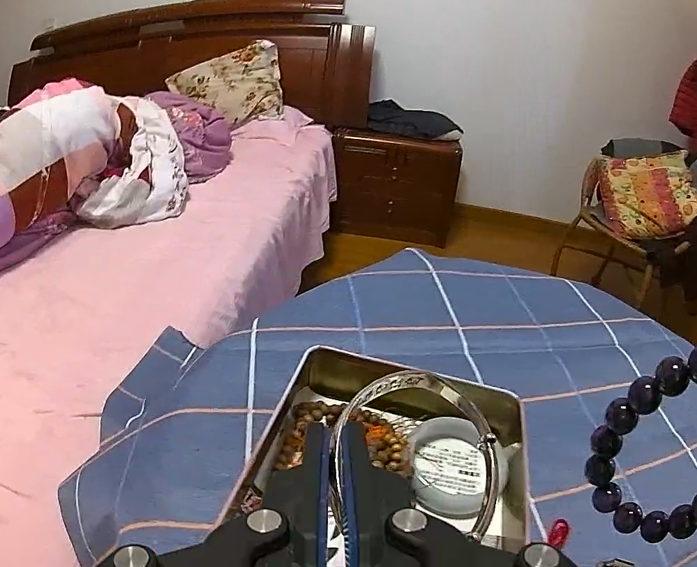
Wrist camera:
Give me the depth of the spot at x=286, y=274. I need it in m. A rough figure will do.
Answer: 1.03 m.
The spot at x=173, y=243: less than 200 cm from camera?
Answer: Yes.
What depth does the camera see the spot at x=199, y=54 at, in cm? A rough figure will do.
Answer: 167 cm.
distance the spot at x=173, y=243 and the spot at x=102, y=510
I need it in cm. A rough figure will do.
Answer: 64 cm.
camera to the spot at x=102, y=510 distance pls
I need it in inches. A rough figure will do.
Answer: 9 in.
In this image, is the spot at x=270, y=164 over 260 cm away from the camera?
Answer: No.
